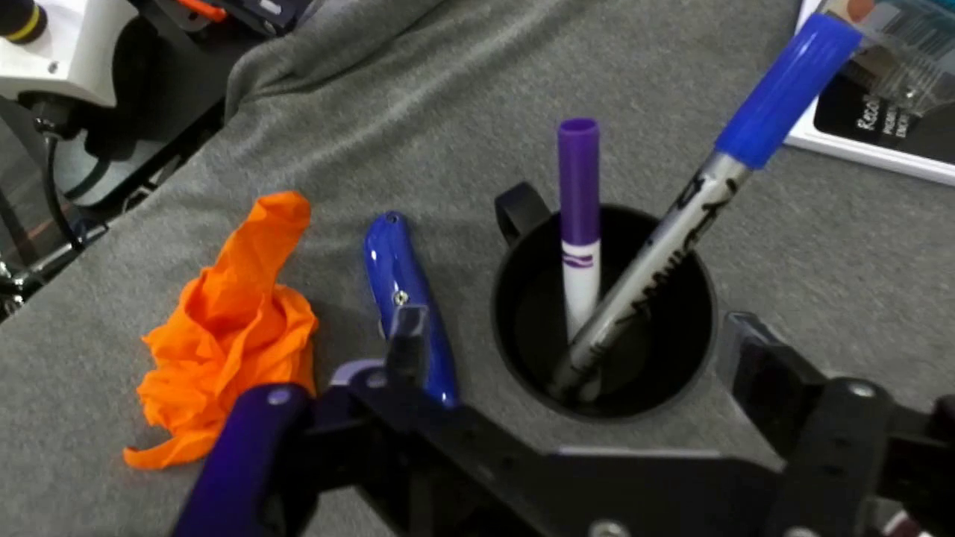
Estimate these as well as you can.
Question: How about the purple-capped white marker located at (580, 187), does it exceed 1.3 in across?
1) No
2) Yes
Answer: 1)

Question: The purple-capped white marker located at (580, 187) and the blue utility knife located at (403, 276): distance?
1) 6 in
2) 4 in
Answer: 1)

Question: Can you tell me whether the crumpled orange glove located at (231, 342) or the purple-capped white marker located at (580, 187) is closer to the camera?
1) the purple-capped white marker
2) the crumpled orange glove
Answer: 1)

Question: Give me the range from the camera to the blue utility knife located at (403, 276).
1) 28 in
2) 13 in
3) 6 in
Answer: 2)

